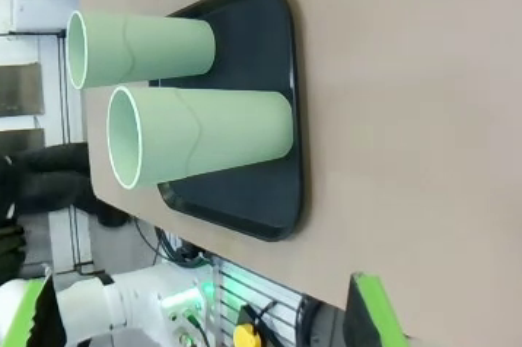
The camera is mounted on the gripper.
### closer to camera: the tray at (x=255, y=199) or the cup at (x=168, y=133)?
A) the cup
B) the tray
A

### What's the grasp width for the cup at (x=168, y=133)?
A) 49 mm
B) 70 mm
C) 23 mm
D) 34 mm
B

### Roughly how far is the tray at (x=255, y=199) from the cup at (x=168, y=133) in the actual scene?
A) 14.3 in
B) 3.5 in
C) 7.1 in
C

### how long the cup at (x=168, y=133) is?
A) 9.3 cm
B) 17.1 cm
B

